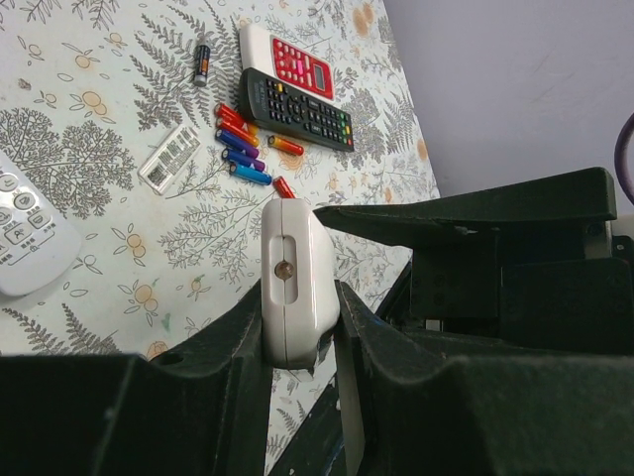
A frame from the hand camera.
Question: I want to know how far the spot at [271, 196] is from the spot at [93, 89]. Measure in millimetres.
Answer: 171 millimeters

Question: What is the depth value of the spot at [93, 89] (millimetres)?
Answer: 252 millimeters

Question: between the spot at [499, 118] and the spot at [271, 196] which is further from camera
Answer: the spot at [499, 118]

Question: Tell which is farther away: the spot at [348, 56] or the spot at [44, 215].
Answer: the spot at [348, 56]

Question: I want to know how far the spot at [122, 223] is from the camera. Measure in millimetres.
Answer: 257 millimeters

Question: Guess how far the spot at [55, 24] is from the lens. Measure in millimetres.
Answer: 238 millimeters

Question: Next, the distance between the spot at [44, 215] and the spot at [55, 24]. Measure in millimetres.
Answer: 127 millimeters

